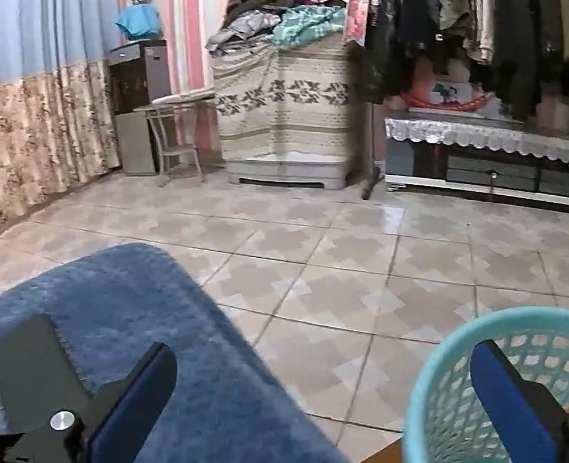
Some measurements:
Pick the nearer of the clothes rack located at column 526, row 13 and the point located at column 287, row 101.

clothes rack

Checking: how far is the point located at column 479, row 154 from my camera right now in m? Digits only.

1.63

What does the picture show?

A tiled room seen past two gripper fingers, with a blue fuzzy surface and a plastic basket in front, and curtains, a cloth-covered piece of furniture and hanging clothes at the back.

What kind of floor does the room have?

Beige patterned tiles

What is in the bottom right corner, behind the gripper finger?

A light blue plastic basket

